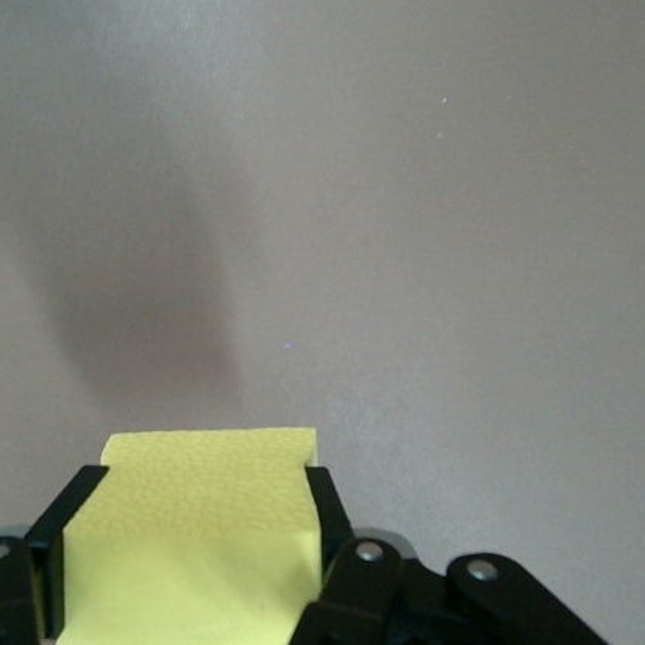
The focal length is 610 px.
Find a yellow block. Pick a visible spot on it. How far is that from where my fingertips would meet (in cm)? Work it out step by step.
Where the fingertips would meet: at (202, 518), depth ≈ 16.4 cm
Yellow block: at (192, 547), depth ≈ 12.8 cm
Ahead = object depth - fingertip depth = 12.8 - 16.4 = -3.6 cm
Right of the fingertips ≈ 0.0 cm
Down from the fingertips ≈ -0.7 cm
Total distance = √(ahead² + right² + down²) = √((-3.6)² + 0.0² + (-0.7)²) = 3.7 cm
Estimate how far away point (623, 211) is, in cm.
27.1
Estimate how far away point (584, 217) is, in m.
0.271
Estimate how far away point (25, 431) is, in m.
0.277
